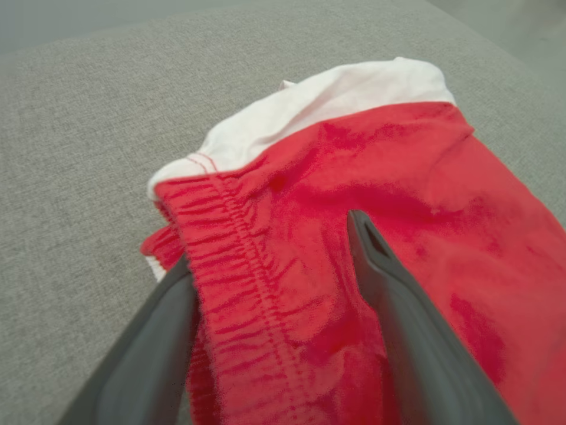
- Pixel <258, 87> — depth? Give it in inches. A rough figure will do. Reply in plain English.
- Along the camera's viewing axis, pixel <258, 87> is 7 inches out.
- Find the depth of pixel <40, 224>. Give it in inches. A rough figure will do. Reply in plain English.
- Pixel <40, 224> has a depth from the camera of 5 inches.
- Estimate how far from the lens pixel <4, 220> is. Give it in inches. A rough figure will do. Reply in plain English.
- Judging by eye, pixel <4, 220> is 5 inches from the camera.
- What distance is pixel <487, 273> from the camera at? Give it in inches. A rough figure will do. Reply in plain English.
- The camera sees pixel <487, 273> at a depth of 4 inches.
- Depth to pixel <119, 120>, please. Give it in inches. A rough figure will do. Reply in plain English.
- From where the picture was taken, pixel <119, 120> is about 6 inches away.
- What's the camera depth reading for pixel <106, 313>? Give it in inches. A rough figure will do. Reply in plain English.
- Measured from the camera, pixel <106, 313> is 4 inches away.
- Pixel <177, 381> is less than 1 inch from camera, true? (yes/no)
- No.
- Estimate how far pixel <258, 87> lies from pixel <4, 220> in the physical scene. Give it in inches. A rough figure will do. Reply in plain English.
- A string stretched from pixel <4, 220> to pixel <258, 87> would measure 6 inches.
